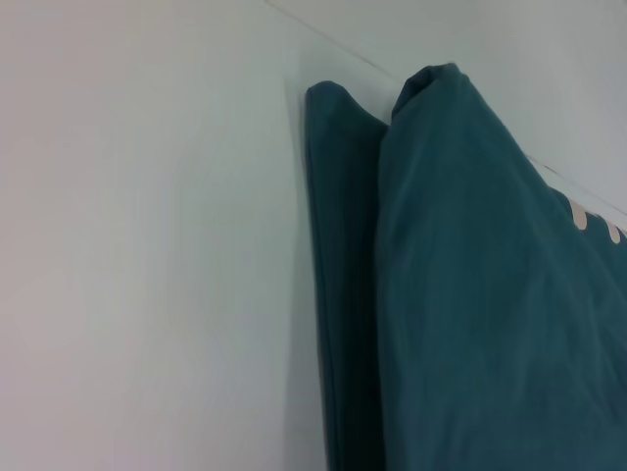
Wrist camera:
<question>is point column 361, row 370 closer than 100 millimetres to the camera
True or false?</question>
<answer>false</answer>
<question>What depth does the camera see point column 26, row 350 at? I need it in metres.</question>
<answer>approx. 0.161 metres</answer>
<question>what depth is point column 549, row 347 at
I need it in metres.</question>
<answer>approx. 0.295 metres</answer>
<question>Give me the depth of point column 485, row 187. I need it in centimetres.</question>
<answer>approx. 29.6 centimetres</answer>
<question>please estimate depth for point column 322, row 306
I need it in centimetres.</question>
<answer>approx. 23.3 centimetres</answer>
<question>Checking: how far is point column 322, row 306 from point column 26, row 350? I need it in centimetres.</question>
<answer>approx. 10.8 centimetres</answer>
